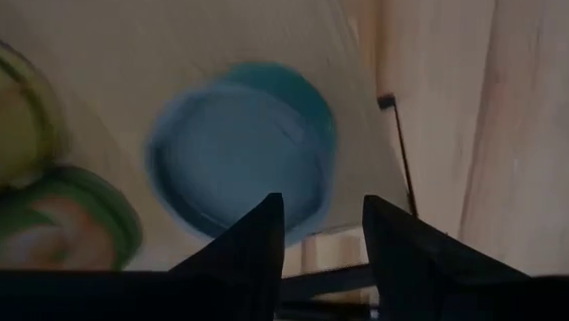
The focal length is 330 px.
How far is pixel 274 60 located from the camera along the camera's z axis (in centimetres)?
12.3

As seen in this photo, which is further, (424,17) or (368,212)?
(424,17)

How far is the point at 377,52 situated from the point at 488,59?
8.1 cm

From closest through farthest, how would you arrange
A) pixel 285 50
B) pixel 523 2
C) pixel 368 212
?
pixel 368 212 → pixel 285 50 → pixel 523 2

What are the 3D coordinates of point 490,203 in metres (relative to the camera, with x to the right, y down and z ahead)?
(0.184, 0.039, 0.283)

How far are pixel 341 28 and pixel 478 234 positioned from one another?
0.896 ft

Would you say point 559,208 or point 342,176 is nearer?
point 342,176

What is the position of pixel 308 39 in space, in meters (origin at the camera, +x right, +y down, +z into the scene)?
(0.009, -0.043, 0.116)

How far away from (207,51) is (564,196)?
12.17 inches

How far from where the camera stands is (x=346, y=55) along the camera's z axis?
0.116m

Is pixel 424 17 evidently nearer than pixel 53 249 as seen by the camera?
No

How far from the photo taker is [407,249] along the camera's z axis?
0.239 feet

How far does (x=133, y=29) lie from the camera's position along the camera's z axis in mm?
130

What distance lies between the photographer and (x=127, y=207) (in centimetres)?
17.3

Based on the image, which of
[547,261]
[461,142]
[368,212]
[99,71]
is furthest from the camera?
[547,261]

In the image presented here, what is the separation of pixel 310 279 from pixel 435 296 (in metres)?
0.070

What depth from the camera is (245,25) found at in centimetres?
12.0

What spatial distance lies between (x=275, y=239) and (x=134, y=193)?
0.381ft

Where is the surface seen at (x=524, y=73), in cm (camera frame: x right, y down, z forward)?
(17.7, -6.4, 23.1)

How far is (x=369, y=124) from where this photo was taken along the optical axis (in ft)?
0.413

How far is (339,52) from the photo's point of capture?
11.6cm

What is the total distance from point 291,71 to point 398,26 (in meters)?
0.154

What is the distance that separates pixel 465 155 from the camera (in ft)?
0.883
